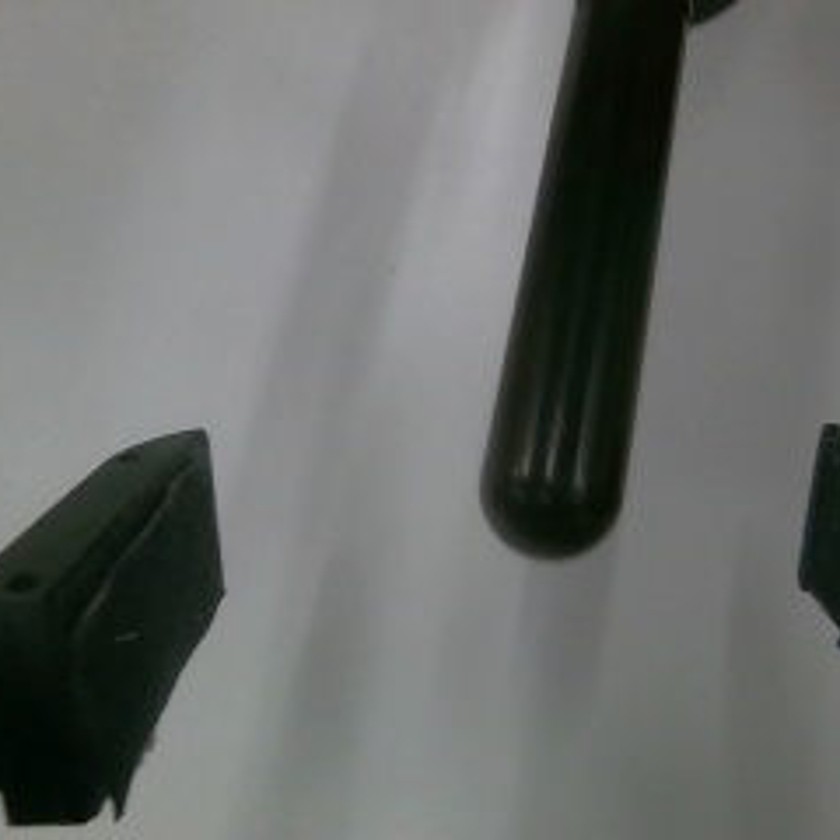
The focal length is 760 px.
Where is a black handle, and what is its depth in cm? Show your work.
Position in the image: (575, 358)
Edges: (527, 266), (648, 283)
Size in the image = √((648 − 527)² + (283 − 266)²) = 122 px
Real size ≈ 1.5 cm
Distance = focal length × real size ÷ size in the image = 760 × 1.5 ÷ 122 = 9.3 cm
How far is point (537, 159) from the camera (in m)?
0.173
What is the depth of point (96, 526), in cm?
7.1
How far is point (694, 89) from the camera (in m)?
0.178
